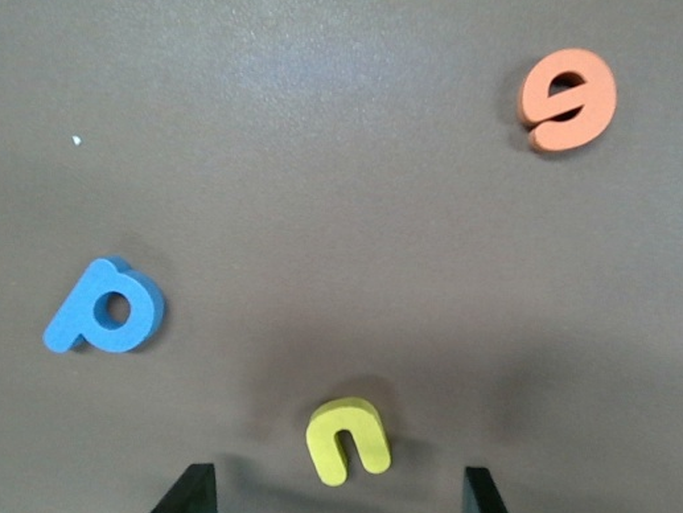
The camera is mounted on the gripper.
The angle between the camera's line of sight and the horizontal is 83°.
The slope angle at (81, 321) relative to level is 3°.
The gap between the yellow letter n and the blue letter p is 0.052 m.
